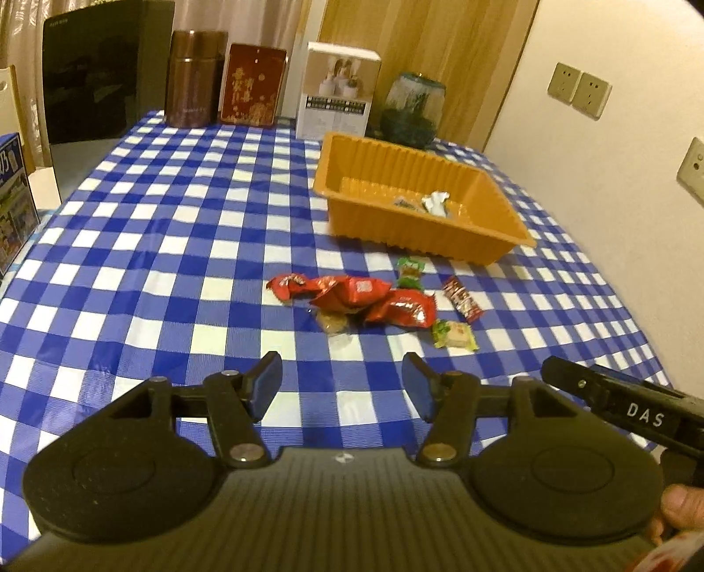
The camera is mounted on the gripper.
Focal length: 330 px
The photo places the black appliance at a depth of 59.4 cm.
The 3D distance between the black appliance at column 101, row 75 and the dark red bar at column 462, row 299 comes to 102.6 cm.
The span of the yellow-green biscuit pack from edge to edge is 2.5 cm.
